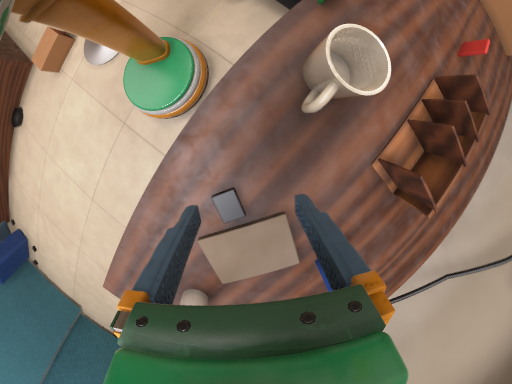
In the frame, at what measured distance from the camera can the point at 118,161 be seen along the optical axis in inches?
39.57

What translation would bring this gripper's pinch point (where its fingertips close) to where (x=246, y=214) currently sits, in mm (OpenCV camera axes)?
(-6, 19, 126)

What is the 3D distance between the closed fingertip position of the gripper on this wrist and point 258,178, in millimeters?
114

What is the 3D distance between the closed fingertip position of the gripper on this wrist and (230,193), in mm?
107

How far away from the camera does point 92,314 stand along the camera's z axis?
1566 millimetres

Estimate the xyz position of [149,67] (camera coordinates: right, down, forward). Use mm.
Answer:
(-463, -541, 677)

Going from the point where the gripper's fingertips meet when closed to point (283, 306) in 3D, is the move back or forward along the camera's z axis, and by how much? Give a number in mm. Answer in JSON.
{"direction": "back", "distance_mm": 113}

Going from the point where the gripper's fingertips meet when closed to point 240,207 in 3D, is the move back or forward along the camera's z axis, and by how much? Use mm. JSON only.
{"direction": "forward", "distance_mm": 111}

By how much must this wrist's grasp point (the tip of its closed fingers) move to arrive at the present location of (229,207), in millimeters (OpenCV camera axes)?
(-29, 7, 110)

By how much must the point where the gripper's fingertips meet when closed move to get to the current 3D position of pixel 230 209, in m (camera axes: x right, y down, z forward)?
(-0.028, 0.010, 0.112)

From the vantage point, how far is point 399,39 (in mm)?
202

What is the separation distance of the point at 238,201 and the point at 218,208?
0.03 meters

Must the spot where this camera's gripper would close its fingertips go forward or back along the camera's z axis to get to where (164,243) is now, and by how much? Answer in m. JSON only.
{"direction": "back", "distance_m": 0.058}

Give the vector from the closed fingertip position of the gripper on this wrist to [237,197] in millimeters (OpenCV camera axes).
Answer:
(-18, -7, 107)

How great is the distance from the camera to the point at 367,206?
11.86 inches

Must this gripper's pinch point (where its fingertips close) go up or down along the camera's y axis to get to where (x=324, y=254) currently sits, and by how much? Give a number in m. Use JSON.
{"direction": "down", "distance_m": 0.019}

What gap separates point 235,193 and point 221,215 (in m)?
0.04

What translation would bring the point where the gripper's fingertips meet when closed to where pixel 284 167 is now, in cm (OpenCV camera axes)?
(4.6, -4.8, 10.5)

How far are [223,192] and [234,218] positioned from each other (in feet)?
0.14

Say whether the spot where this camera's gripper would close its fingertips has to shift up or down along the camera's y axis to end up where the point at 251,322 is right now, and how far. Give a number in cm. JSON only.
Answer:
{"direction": "down", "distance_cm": 2.4}
